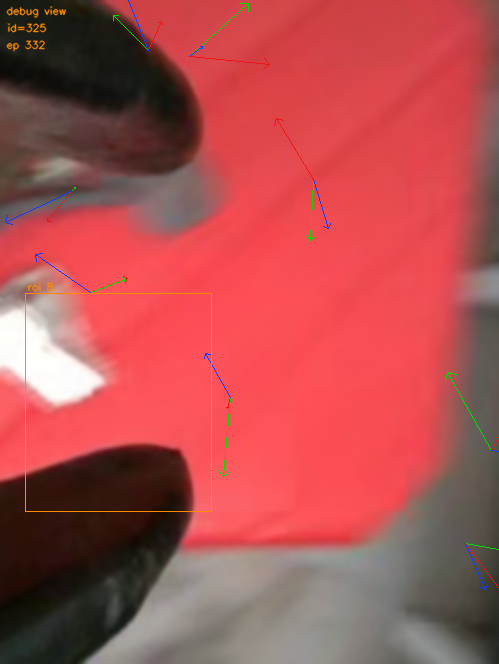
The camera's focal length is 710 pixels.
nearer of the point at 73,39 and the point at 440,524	The point at 73,39.
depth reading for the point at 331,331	0.28 m.
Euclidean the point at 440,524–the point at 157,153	0.86 m.
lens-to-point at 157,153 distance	0.09 m.
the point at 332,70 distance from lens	0.27 m.
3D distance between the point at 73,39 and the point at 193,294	0.19 m.
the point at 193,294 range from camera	0.25 m.
